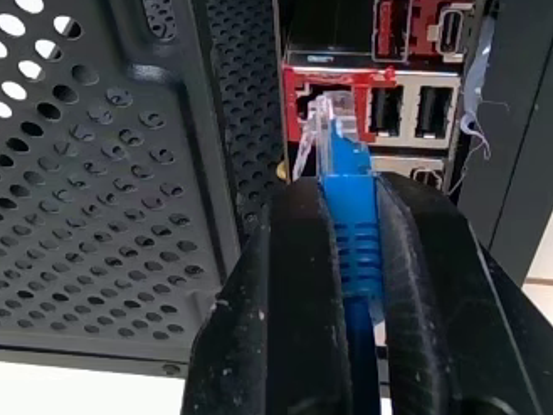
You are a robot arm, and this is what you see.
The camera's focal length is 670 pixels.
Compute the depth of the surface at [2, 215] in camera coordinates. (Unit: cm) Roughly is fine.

16 cm

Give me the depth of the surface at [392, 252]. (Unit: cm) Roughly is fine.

8 cm

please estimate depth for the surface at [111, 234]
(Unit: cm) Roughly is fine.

16 cm

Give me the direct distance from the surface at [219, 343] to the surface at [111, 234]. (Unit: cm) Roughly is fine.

10 cm

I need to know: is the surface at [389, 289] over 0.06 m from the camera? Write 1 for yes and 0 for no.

1

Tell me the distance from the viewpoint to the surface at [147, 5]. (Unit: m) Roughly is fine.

0.11 m

